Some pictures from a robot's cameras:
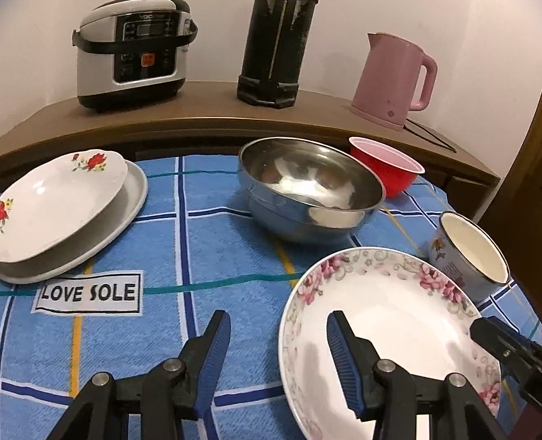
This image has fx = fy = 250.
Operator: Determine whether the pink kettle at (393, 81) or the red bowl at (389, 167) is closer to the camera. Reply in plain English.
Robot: Looks like the red bowl.
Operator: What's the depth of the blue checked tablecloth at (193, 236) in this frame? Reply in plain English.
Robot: Looks like 0.198 meters.
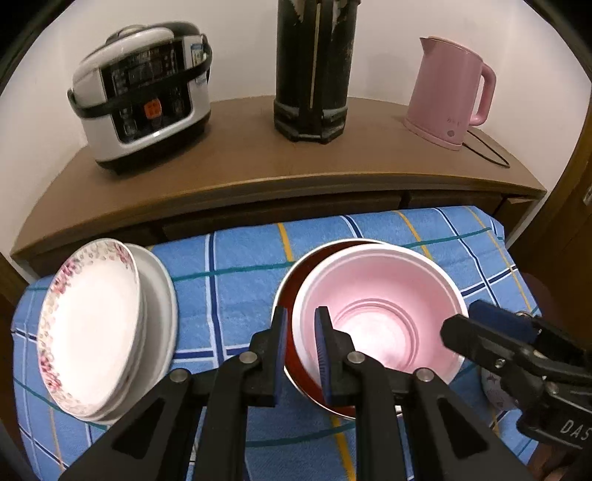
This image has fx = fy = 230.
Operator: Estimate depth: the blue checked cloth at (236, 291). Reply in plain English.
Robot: Looks like 0.199 meters.
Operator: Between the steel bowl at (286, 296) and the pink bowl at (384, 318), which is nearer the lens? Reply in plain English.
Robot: The steel bowl.
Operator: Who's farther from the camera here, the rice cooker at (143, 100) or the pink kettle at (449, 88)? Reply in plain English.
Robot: The pink kettle is the more distant one.
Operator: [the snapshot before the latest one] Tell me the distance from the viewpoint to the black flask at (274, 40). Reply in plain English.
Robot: Looks like 0.324 meters.
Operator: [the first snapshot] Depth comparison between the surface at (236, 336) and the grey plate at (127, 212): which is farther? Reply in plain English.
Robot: The more distant is the grey plate at (127, 212).
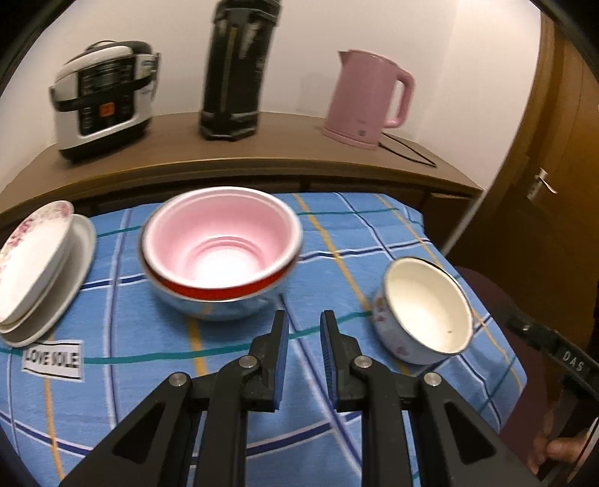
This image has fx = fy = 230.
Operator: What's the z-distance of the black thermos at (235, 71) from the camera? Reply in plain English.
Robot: 0.250 meters or so.
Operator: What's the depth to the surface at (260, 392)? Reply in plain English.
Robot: Close to 0.070 meters.
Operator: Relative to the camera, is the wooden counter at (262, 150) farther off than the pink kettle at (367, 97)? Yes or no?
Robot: no
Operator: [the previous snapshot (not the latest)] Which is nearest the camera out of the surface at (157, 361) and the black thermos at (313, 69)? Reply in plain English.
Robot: I'd say the surface at (157, 361).
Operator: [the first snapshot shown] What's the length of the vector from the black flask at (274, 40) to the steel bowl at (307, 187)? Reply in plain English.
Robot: 0.270 meters or so.
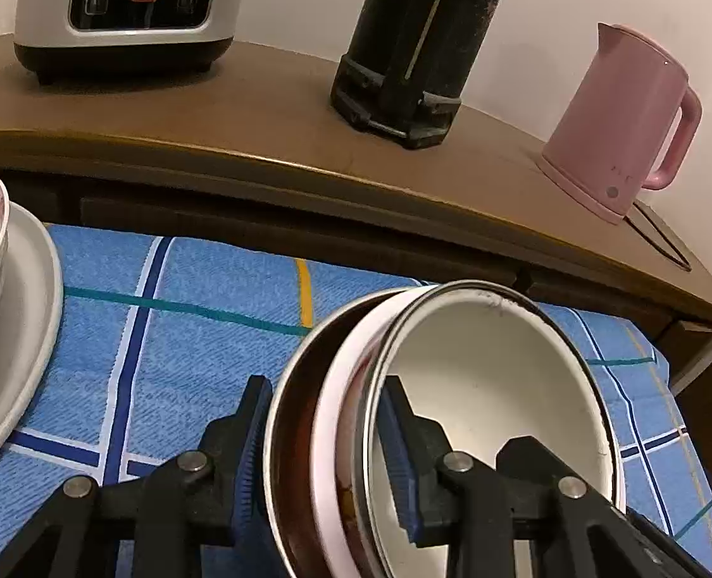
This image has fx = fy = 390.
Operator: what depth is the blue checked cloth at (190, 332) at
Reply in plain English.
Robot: Estimated at 0.158 meters.
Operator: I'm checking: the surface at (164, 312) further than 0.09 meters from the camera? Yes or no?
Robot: yes
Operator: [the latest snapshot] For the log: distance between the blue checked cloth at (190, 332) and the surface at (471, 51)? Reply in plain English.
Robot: That's roughly 0.295 meters.
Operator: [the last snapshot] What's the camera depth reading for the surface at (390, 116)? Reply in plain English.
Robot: Roughly 0.279 meters from the viewpoint.
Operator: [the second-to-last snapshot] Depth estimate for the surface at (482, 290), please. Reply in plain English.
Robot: It's 0.496 meters away.
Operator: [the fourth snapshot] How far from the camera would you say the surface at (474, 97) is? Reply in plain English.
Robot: I'd estimate 0.582 meters.
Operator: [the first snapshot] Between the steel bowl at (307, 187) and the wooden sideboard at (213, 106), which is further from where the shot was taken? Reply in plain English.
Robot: The wooden sideboard, it's more distant.
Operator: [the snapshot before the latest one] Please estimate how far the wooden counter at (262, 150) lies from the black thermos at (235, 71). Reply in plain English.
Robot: It comes to 0.141 meters.
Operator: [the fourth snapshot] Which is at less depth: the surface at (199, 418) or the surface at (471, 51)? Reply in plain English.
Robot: The surface at (199, 418) is closest.
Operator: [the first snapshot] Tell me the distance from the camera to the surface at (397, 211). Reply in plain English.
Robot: Estimated at 0.297 meters.
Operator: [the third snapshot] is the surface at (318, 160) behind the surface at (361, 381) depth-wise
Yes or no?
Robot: yes
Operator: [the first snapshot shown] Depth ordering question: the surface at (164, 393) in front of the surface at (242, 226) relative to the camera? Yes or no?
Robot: yes
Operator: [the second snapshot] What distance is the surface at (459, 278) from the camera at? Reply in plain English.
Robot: The depth is 0.220 meters.
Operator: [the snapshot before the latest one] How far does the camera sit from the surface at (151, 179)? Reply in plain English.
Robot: Roughly 0.251 meters from the viewpoint.
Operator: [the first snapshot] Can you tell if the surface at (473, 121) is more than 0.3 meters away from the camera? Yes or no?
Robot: yes
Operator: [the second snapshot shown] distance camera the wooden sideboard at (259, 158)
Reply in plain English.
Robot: Around 0.257 meters.
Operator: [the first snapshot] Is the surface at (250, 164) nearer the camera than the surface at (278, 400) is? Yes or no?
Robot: no
